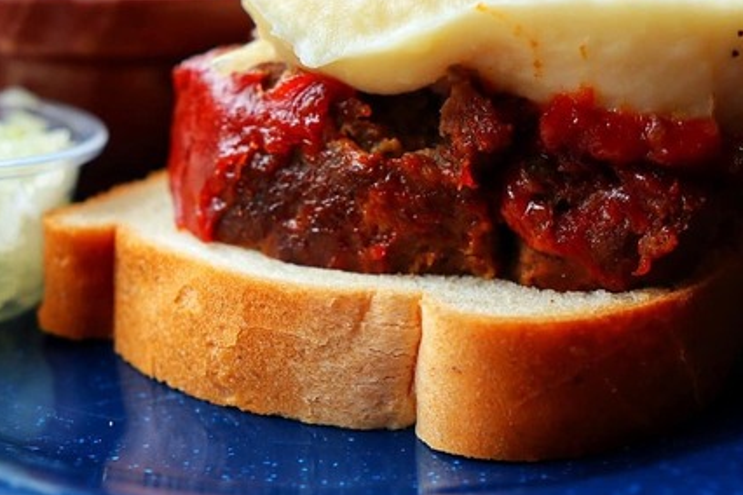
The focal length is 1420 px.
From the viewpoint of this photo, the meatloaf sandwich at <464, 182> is 9 inches away.
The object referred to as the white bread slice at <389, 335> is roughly 5 inches long.
